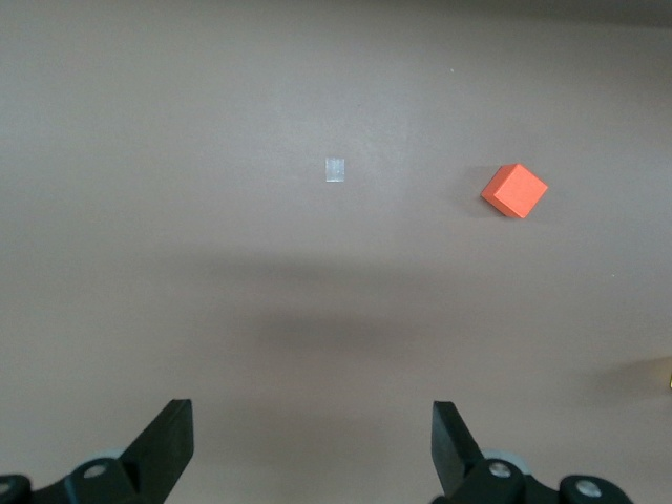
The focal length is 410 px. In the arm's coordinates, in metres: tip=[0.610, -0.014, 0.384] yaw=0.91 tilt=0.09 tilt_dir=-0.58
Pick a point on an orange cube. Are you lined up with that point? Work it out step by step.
Orange cube: pixel (515, 189)
Going straight down, the gripper lands at: (329, 251)
Offset right in the image ≈ 0.229 m
Offset up in the image ≈ 0.080 m
Image right, in the arm's axes = (cos(yaw), sin(yaw)) = (cos(0.91), sin(0.91)) = (0.614, 0.790)
Image up, in the arm's axes = (-sin(yaw), cos(yaw)) = (-0.790, 0.614)
Move = offset right × image right + offset up × image up = 0.229 × (0.614, 0.790) + 0.080 × (-0.790, 0.614) = (0.077, 0.230) m
New position = tip + move = (0.610, -0.014) + (0.077, 0.230) = (0.687, 0.216) m
Distance to move = √(0.077² + 0.230²) = 0.243 m
Lined up (within 0.02 m)? 0.243 ≥ 0.02, so no
